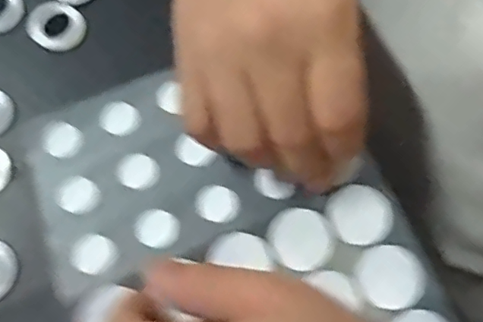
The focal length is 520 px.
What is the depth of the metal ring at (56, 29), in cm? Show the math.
Edge pixels: (26, 26), (87, 26)
True size ≈ 3.4 cm
Apparent size = 87 − 26 = 61 px
Depth = focal length × true size ÷ apparent size = 520 × 3.4 ÷ 61 = 29.0 cm
